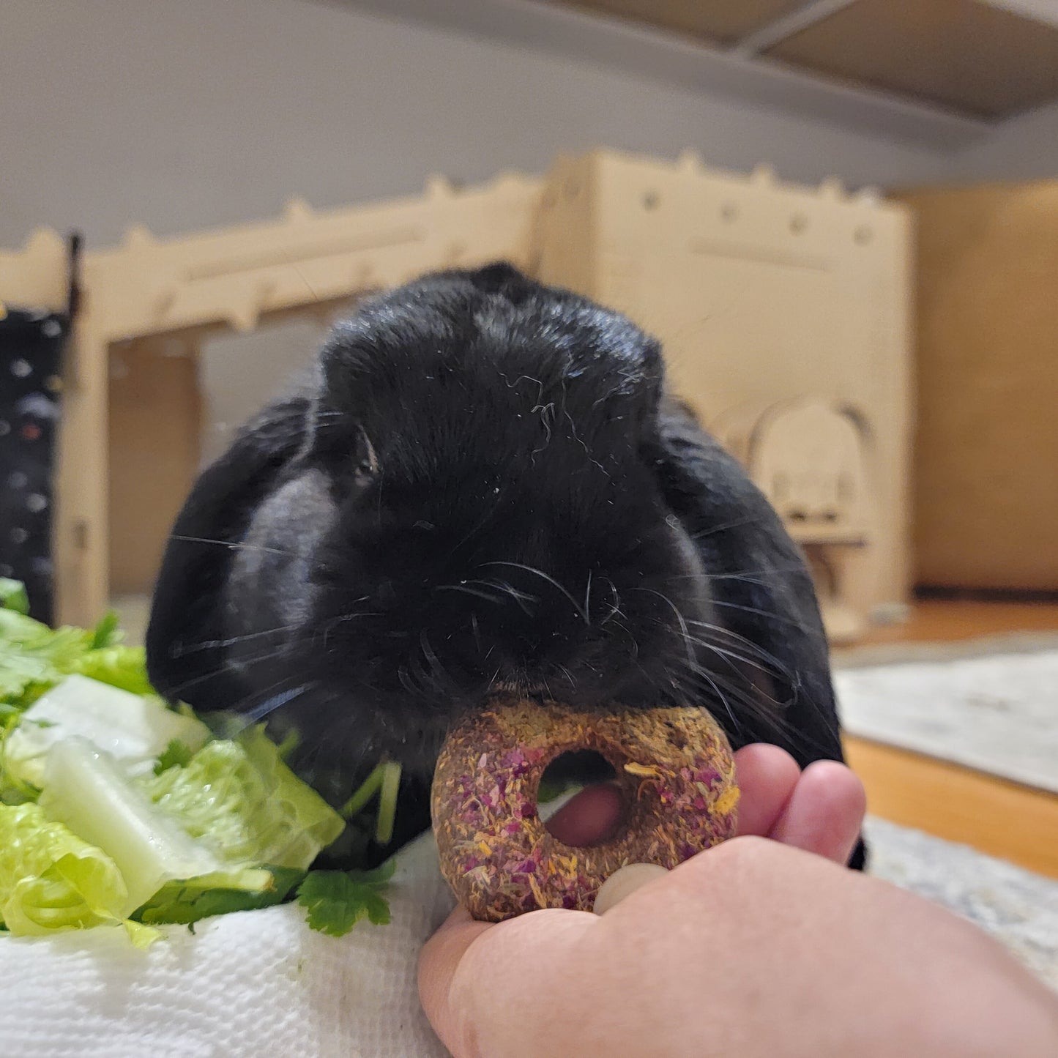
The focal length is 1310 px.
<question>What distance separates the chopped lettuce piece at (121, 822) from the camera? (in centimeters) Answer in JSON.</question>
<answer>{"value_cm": 30.1}</answer>
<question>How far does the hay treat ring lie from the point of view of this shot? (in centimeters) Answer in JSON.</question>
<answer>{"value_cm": 28.7}</answer>
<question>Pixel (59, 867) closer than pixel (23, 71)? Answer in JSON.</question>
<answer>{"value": true}</answer>
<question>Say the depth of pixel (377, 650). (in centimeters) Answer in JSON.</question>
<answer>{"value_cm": 27.6}</answer>
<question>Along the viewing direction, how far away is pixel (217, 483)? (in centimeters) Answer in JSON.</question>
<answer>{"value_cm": 36.8}</answer>
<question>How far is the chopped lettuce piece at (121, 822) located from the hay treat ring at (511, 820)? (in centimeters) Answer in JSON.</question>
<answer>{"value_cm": 9.0}</answer>
